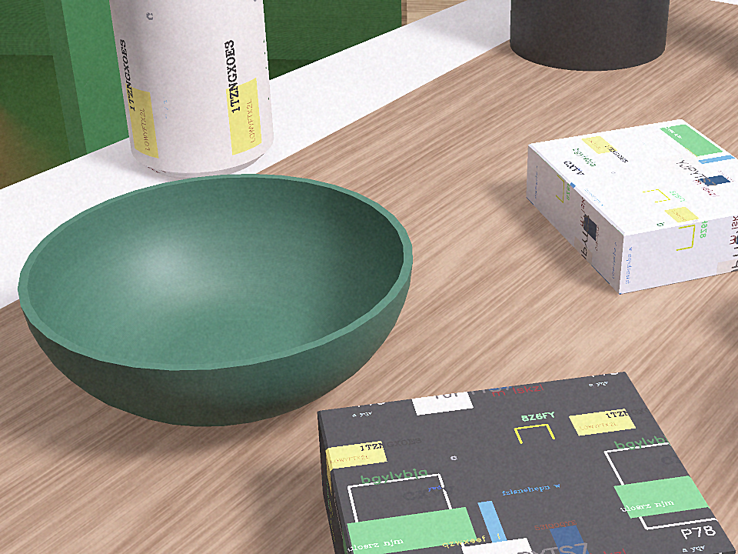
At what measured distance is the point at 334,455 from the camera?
322 millimetres

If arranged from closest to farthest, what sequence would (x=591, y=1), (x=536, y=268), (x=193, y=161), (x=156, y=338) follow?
(x=156, y=338) → (x=536, y=268) → (x=193, y=161) → (x=591, y=1)

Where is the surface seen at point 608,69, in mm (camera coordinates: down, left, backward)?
(-112, -130, -649)

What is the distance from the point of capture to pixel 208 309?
1.448ft

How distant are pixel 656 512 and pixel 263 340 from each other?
17.0 centimetres

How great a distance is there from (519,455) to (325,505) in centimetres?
6.4

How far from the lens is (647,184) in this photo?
1.540 feet

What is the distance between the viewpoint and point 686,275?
454 millimetres

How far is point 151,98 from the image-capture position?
527 mm

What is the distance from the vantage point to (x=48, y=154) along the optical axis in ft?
9.423

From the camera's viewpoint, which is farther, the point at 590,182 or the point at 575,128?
the point at 575,128

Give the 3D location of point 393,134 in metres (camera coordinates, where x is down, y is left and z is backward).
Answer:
(-0.070, -0.012, -0.585)

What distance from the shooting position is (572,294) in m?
0.451

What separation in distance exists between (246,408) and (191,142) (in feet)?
0.689

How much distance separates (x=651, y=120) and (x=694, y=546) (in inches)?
13.32

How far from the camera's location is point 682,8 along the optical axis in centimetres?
73.4

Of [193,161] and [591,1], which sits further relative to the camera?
[591,1]
